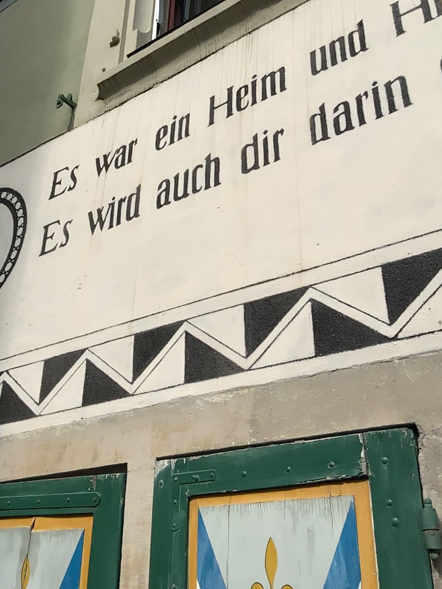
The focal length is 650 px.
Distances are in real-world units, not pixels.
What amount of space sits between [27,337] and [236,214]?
0.90 m

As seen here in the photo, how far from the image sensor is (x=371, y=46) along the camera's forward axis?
6.33 feet

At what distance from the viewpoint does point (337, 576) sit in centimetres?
142

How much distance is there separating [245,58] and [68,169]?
2.80 feet

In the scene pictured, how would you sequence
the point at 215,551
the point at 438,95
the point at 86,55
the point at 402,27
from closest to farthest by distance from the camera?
the point at 215,551 < the point at 438,95 < the point at 402,27 < the point at 86,55

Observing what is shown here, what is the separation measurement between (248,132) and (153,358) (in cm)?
78

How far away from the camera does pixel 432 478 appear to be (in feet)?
4.57

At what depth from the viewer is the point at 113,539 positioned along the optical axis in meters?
1.78

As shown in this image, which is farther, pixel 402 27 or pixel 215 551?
pixel 402 27

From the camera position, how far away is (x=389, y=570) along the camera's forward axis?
1.37 meters

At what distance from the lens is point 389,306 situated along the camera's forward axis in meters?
1.59

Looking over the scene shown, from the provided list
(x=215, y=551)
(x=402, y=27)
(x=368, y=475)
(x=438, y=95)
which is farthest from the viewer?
(x=402, y=27)

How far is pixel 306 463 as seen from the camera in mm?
1565

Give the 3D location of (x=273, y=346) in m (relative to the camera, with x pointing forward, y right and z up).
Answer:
(1.74, 0.14, -0.14)

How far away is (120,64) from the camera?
2.68 metres

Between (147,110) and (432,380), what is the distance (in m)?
1.55

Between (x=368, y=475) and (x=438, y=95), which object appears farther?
(x=438, y=95)

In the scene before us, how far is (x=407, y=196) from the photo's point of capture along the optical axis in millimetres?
1666

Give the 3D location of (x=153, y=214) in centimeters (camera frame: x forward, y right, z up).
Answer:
(220, -23, 27)

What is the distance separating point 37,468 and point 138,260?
2.40 ft

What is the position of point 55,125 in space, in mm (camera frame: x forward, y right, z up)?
(2841, -729, 743)

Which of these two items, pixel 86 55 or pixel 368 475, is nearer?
pixel 368 475

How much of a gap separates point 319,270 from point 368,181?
0.27 m
